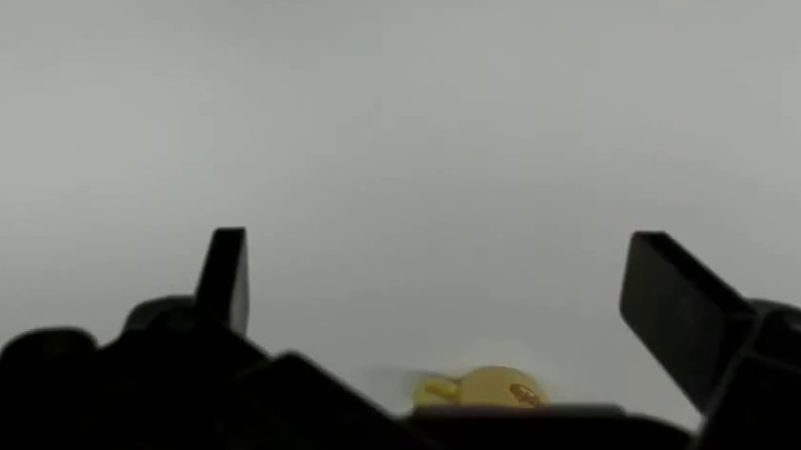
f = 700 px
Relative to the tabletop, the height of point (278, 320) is 0.00 metres.
